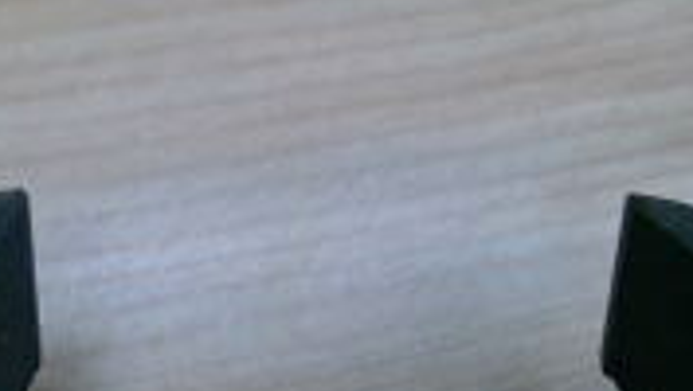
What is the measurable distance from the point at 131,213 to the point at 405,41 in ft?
0.18

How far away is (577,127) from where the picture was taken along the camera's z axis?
14.2 centimetres

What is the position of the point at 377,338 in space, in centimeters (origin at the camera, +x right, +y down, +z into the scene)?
(0.4, 2.0, 12.1)

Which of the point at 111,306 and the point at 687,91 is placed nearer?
the point at 111,306

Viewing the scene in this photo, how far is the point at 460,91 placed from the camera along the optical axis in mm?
142

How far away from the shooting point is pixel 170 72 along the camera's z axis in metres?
0.14

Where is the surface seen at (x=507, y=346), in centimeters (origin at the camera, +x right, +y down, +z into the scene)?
(2.2, 2.1, 12.3)

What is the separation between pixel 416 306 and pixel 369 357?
0.41 inches

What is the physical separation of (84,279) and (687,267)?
3.02 inches

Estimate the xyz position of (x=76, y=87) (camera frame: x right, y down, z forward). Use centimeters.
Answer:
(-4.3, -1.7, 13.1)

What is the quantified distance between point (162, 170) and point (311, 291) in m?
0.03

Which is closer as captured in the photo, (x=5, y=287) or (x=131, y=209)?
(x=5, y=287)

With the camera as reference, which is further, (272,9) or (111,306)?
(272,9)

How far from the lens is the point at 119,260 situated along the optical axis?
0.12m

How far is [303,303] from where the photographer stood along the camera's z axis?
0.398 feet

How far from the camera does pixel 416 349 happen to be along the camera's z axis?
12.1 centimetres

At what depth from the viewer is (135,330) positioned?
0.379 feet

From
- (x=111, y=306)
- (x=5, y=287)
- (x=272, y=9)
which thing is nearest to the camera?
(x=5, y=287)

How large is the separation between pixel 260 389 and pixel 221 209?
2.8 centimetres

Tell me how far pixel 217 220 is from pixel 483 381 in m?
0.04

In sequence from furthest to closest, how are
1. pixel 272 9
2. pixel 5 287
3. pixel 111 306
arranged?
1. pixel 272 9
2. pixel 111 306
3. pixel 5 287

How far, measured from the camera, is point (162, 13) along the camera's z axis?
5.51 inches

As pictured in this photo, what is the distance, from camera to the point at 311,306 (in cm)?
12.1
